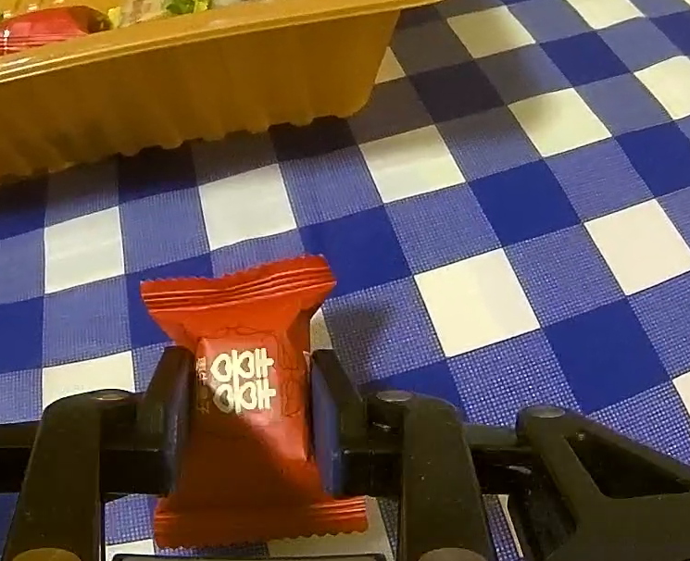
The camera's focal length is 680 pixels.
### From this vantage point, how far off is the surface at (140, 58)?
Roughly 187 mm from the viewpoint.

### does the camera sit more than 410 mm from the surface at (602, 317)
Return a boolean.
false

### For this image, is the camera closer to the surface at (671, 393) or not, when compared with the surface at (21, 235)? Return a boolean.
true

